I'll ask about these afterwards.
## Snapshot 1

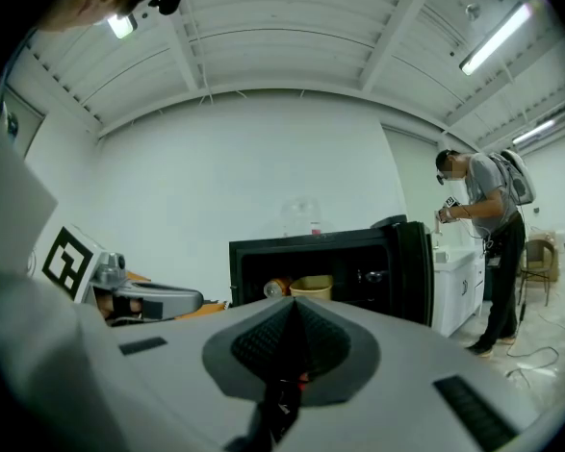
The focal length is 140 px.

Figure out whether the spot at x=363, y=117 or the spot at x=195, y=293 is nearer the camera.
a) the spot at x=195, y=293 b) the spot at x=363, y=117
a
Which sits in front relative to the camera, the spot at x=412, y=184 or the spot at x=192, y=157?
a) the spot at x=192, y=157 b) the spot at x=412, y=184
a
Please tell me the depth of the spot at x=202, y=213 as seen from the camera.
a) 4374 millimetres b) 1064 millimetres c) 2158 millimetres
b
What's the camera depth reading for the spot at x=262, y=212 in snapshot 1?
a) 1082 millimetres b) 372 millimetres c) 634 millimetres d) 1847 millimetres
a
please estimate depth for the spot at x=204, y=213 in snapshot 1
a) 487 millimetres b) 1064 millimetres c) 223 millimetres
b
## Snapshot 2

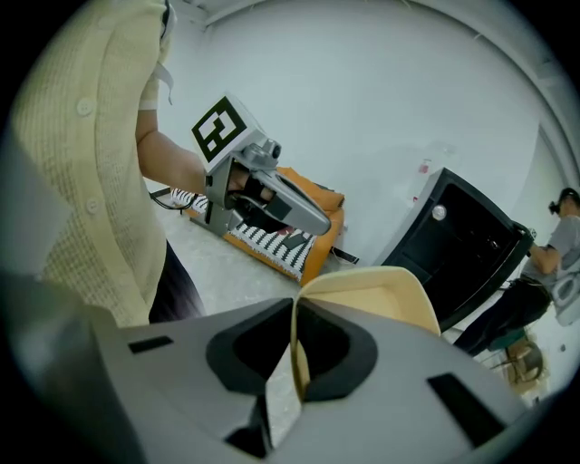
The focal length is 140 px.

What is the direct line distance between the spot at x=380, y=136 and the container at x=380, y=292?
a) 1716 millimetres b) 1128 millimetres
b
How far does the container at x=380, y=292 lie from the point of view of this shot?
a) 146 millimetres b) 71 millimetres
a
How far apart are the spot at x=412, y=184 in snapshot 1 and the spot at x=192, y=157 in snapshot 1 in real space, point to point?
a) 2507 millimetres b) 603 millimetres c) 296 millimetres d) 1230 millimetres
a
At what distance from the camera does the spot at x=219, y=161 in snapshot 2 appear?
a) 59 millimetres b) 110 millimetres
b
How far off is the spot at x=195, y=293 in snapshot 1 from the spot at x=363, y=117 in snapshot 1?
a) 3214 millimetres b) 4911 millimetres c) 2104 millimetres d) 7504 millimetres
c
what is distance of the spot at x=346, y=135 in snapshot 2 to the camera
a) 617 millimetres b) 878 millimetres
b
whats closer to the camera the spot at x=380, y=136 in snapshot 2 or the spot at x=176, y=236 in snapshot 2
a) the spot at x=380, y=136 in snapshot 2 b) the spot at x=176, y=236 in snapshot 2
a
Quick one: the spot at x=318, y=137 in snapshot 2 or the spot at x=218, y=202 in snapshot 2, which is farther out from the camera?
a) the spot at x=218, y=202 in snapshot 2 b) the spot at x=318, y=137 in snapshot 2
b
